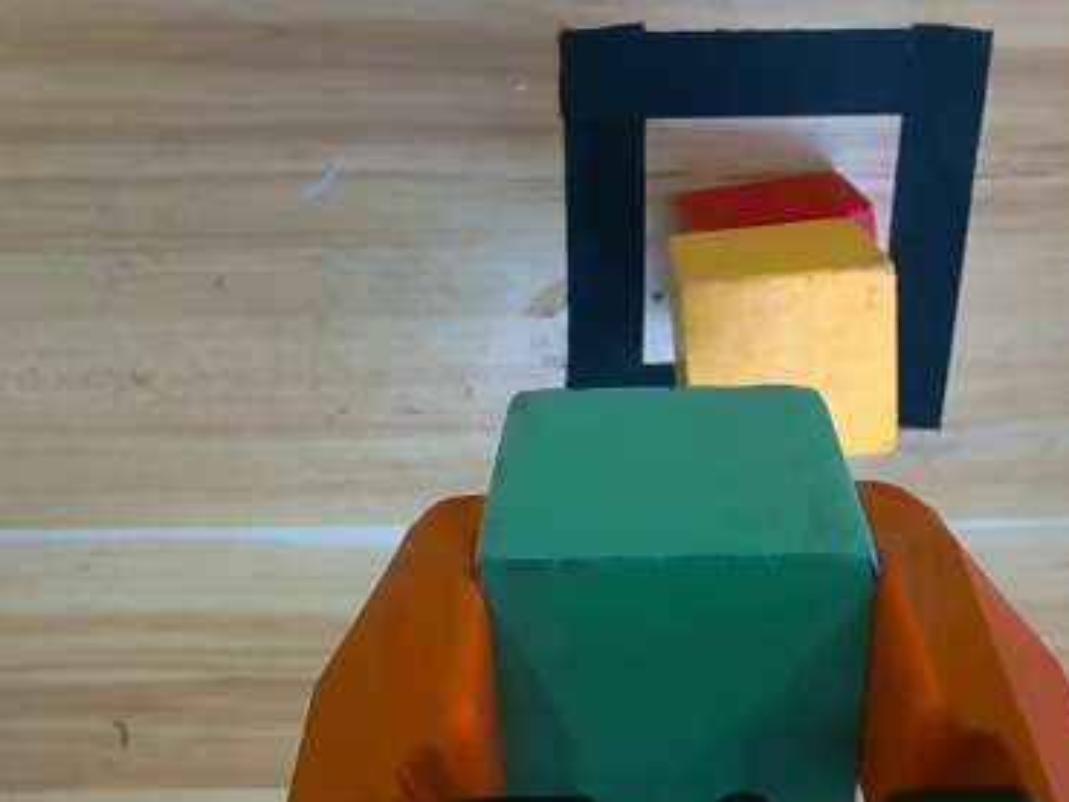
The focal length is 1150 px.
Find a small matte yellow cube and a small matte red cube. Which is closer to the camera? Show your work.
Small matte yellow cube: pixel (789, 302), depth ~ 21.3 cm
Small matte red cube: pixel (803, 198), depth ~ 26.4 cm
Depths: 21.3 < 26.4
Closer: small matte yellow cube
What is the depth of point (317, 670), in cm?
33.9
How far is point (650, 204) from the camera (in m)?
0.28
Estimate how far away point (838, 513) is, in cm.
11.7
